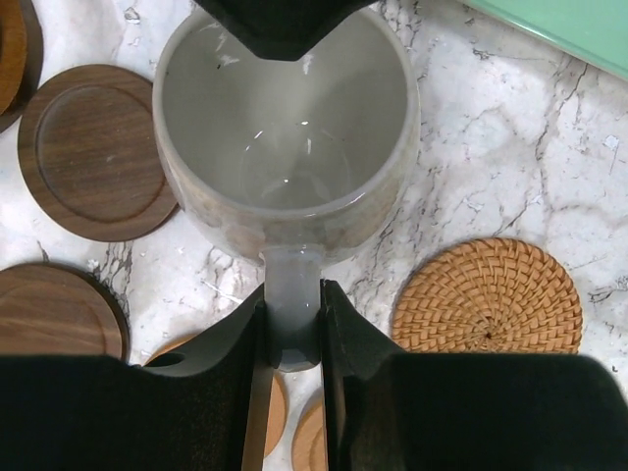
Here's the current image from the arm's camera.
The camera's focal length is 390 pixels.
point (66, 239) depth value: 8 inches
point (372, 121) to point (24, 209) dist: 8 inches
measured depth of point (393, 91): 5 inches
